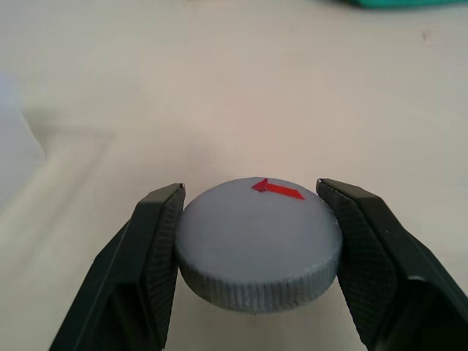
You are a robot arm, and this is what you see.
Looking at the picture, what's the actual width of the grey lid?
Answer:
Maybe 0.043 metres.
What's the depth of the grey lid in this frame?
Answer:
That's 0.074 metres.
